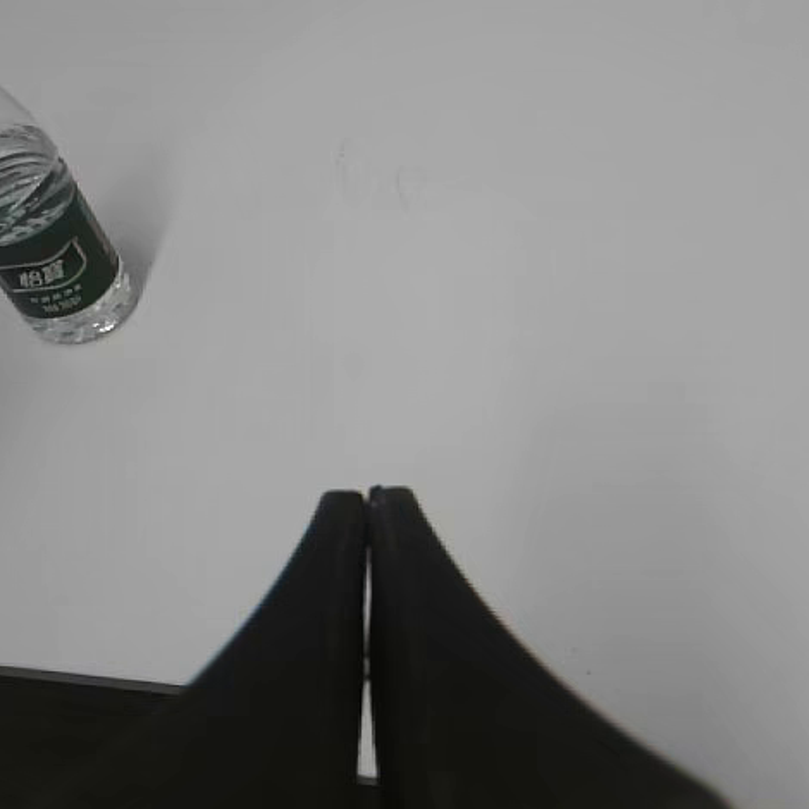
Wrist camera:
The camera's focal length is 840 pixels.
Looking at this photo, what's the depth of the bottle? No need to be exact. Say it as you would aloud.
Thirty-five centimetres

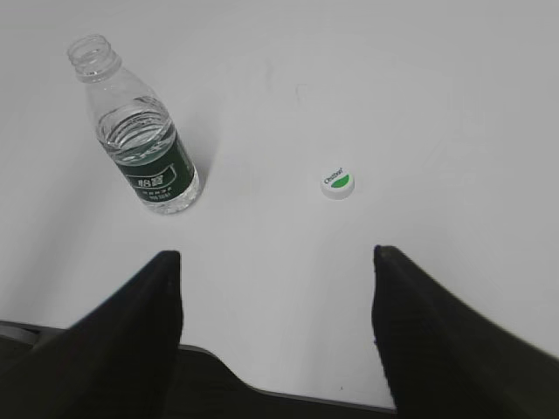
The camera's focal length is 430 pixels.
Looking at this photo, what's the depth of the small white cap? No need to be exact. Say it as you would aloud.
Thirty-nine centimetres

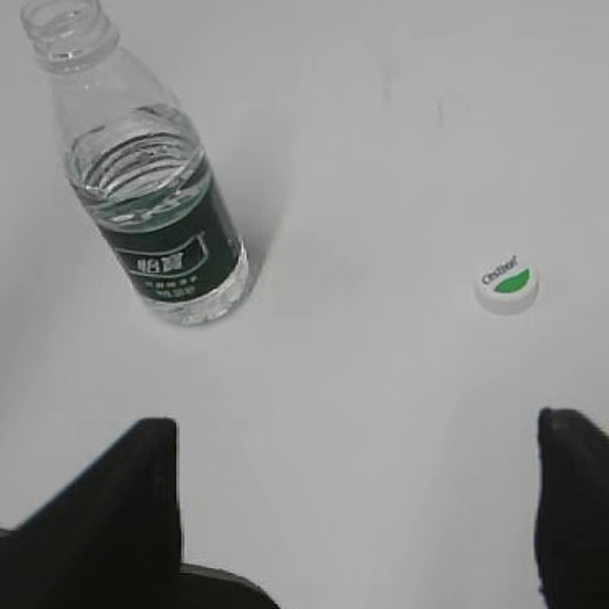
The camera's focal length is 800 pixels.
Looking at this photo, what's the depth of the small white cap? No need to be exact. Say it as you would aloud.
Thirty-nine centimetres

